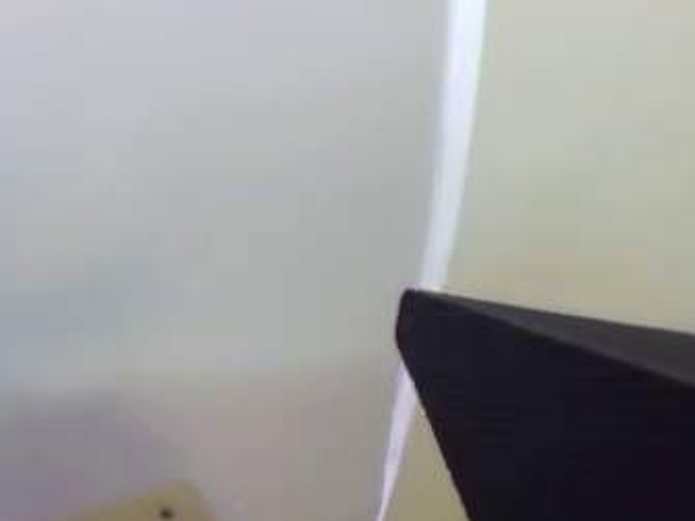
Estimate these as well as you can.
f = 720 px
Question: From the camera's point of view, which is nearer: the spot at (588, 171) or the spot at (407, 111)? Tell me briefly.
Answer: The spot at (407, 111), by the look of it.

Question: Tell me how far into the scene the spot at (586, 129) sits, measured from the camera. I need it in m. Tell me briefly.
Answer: 0.571 m.

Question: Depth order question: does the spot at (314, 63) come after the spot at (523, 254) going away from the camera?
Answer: Nope

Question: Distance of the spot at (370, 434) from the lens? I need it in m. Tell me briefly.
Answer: The depth is 0.662 m.

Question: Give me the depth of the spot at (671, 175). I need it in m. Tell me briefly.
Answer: Close to 0.707 m.

